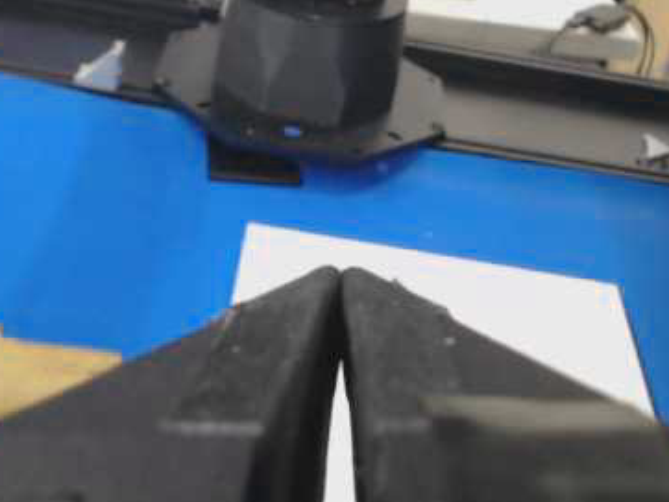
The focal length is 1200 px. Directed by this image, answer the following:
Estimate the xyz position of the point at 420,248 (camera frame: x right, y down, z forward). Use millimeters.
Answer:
(48, -2, 664)

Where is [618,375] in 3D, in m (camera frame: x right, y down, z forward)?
(0.140, 0.062, 0.591)

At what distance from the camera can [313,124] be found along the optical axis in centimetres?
70.1

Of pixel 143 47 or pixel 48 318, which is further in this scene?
pixel 143 47

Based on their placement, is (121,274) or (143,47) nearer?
(121,274)

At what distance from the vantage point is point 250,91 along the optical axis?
27.54 inches

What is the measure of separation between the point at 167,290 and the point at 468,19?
523 mm

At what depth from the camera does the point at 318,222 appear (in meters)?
0.668

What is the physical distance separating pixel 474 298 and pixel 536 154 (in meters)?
0.174

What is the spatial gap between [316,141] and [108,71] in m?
0.164

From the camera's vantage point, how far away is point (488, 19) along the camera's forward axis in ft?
3.354

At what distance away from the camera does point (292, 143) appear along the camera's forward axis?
0.688 metres

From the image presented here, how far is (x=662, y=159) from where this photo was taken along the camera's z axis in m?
0.798

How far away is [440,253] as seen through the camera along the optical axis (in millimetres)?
664

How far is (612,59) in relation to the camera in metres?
1.033

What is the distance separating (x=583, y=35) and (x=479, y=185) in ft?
1.132

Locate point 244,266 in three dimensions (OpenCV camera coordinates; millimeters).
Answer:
(-46, 8, 618)

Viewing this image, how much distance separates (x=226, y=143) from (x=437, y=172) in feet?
0.431

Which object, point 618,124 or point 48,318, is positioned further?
point 618,124

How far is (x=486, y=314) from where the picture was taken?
24.53 inches

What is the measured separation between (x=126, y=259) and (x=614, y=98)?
41.6cm
